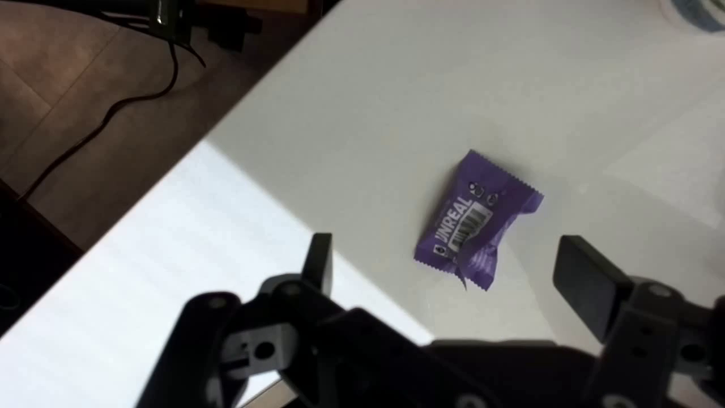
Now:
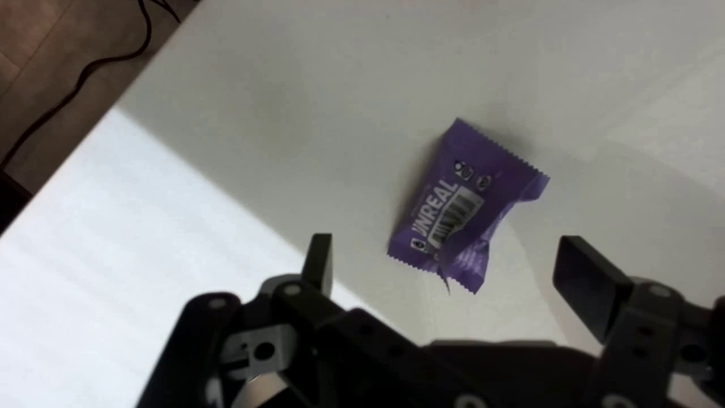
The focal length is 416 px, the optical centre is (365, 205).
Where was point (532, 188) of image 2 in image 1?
[530, 204]
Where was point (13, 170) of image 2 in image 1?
[36, 200]
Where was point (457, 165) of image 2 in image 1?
[471, 185]
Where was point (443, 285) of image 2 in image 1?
[461, 283]
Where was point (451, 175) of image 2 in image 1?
[467, 193]
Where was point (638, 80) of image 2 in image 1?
[609, 121]
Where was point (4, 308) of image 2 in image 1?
[87, 306]
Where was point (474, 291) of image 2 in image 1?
[486, 288]
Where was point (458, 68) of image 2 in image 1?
[471, 111]
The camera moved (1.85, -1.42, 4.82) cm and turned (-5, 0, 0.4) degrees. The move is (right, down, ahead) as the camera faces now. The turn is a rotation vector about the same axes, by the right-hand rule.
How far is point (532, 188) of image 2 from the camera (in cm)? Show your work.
In image 1: (530, 204)
Lens distortion: small
With the camera's turn undone = (530, 204) rotated by (5, 0, -0.4) degrees = (531, 166)
Parallax in y = 166 - 188 = -22 px
Pixels from centre = 166 - 205 = -39 px
Depth = (focal length × move down - pixels from centre × move ahead) / parallax = (416 × (-1.42) - (-39) × 4.82) / (-22) = (-590.72 - (-187.98)) / (-22) = -402.74 / (-22) = 18.3 cm
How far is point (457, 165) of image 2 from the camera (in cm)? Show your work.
In image 1: (471, 185)
Lens distortion: small
With the camera's turn undone = (471, 185) rotated by (5, 0, -0.4) degrees = (472, 148)
Parallax in y = 148 - 165 = -17 px
Pixels from centre = 148 - 205 = -57 px
Depth = (focal length × move down - pixels from centre × move ahead) / parallax = (416 × (-1.42) - (-57) × 4.82) / (-17) = (-590.72 - (-274.74)) / (-17) = -315.98 / (-17) = 18.6 cm
